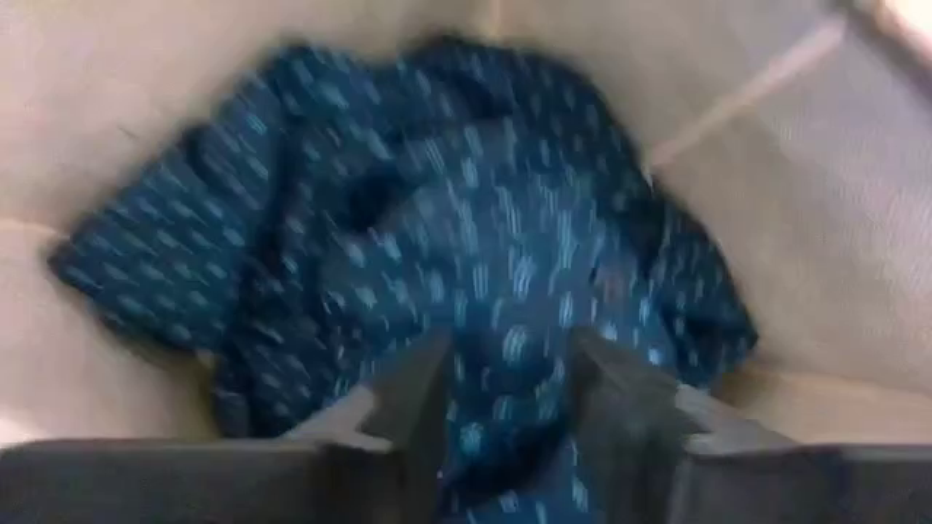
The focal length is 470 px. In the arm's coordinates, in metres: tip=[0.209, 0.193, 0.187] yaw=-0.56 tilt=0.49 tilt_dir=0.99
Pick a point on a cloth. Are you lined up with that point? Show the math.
Cloth: pixel (503, 342)
Going straight down, the gripper lands at: (492, 341)
Offset right in the picture ~ 0.004 m
Offset up in the picture ~ -0.001 m
Picture right, in the arm's axes = (cos(yaw), sin(yaw)) = (cos(-0.56), sin(-0.56)) = (0.847, -0.531)
Picture up, in the arm's axes = (-sin(yaw), cos(yaw)) = (0.531, 0.847)
Move = offset right * picture right + offset up * picture up = 0.004 * (0.847, -0.531) + (-0.001) * (0.531, 0.847) = (0.003, -0.003) m
Goal = tip + move = (0.209, 0.193) + (0.003, -0.003) = (0.212, 0.190) m
Length of the move = sqrt(0.003**2 + (-0.003)**2) = 0.004 m
Lined up (within 0.02 m)? 0.004 < 0.02, so yes
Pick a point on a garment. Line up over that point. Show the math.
Garment: pixel (510, 393)
Going straight down, the gripper lands at: (492, 341)
Offset right in the picture ~ 0.008 m
Offset up in the picture ~ -0.022 m
Picture right, in the arm's axes = (cos(yaw), sin(yaw)) = (cos(-0.56), sin(-0.56)) = (0.847, -0.531)
Picture up, in the arm's axes = (-sin(yaw), cos(yaw)) = (0.531, 0.847)
Move = offset right * picture right + offset up * picture up = 0.008 * (0.847, -0.531) + (-0.022) * (0.531, 0.847) = (-0.005, -0.023) m
Goal = tip + move = (0.209, 0.193) + (-0.005, -0.023) = (0.204, 0.170) m
Length of the move = sqrt((-0.005)**2 + (-0.023)**2) = 0.024 m
Lined up already (within 0.02 m)? 0.024 >= 0.02, so no
